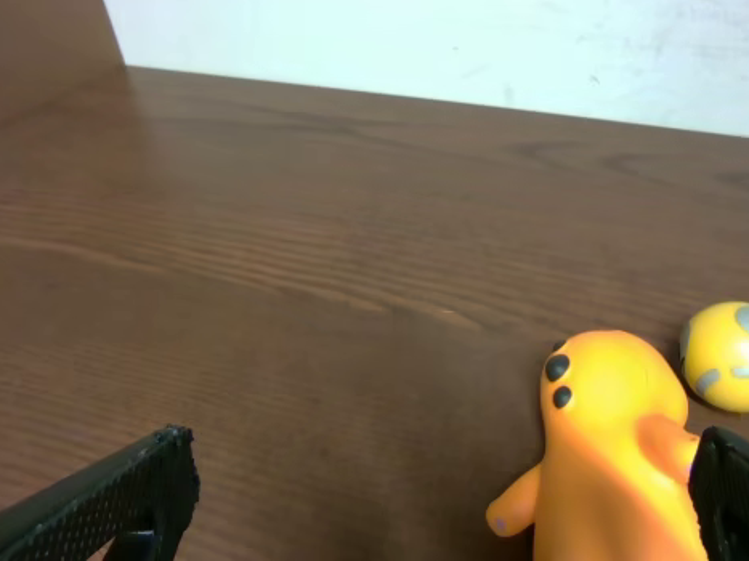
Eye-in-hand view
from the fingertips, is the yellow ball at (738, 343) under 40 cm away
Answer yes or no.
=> Yes.
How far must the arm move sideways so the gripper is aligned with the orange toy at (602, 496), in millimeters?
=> 61 mm to the right.
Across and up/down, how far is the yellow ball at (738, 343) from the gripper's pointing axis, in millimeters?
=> 149 mm to the right and 71 mm down.
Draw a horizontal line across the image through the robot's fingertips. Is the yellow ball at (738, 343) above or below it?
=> Above.
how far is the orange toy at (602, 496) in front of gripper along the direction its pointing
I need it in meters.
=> 0.063 m.
